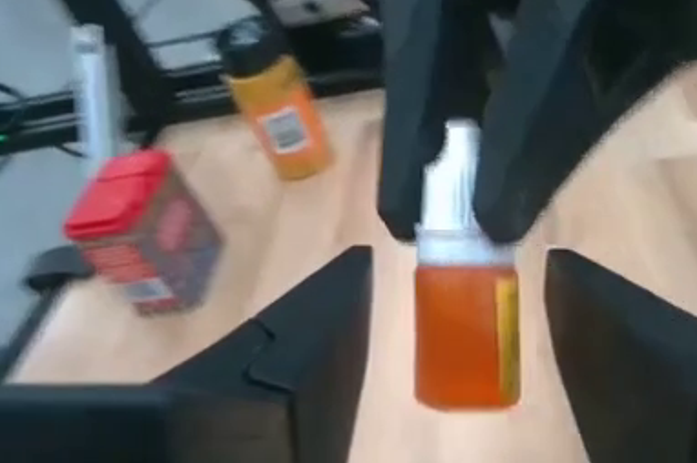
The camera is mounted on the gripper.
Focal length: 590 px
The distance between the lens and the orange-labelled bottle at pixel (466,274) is 3.9 inches.
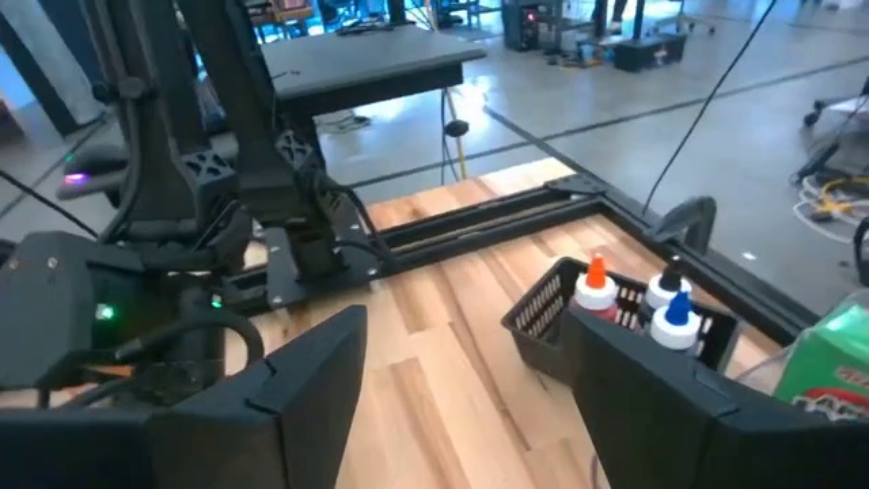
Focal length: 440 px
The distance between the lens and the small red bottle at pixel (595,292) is 12.5 inches.
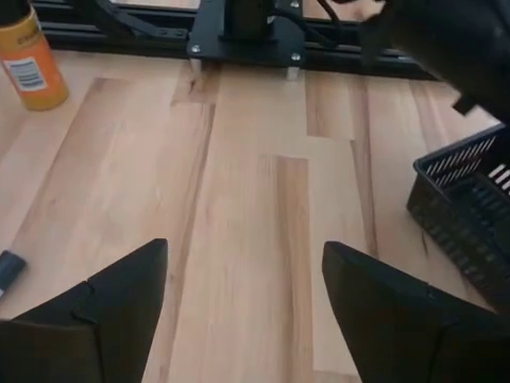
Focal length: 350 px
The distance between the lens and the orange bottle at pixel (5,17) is 10.8 inches.
